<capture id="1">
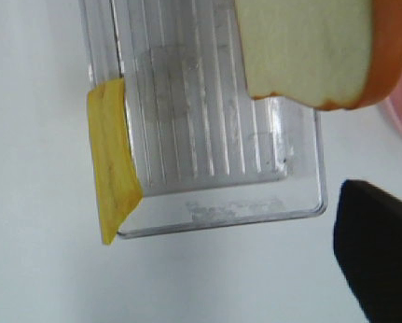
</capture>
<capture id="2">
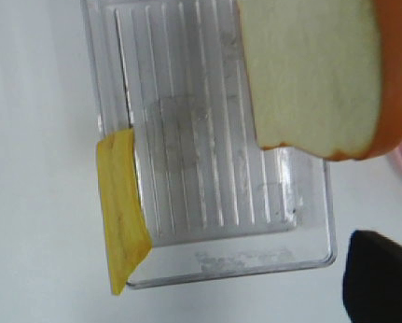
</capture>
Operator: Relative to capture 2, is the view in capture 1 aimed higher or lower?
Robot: Lower.
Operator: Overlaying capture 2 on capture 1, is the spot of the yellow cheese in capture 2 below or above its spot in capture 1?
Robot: Below.
